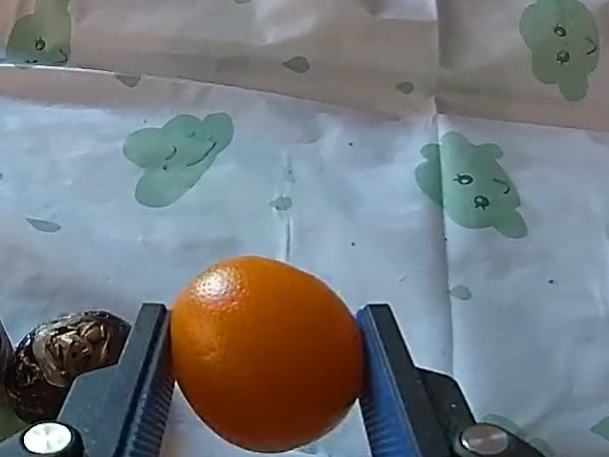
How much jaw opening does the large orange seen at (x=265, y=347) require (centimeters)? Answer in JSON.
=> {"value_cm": 3.3}
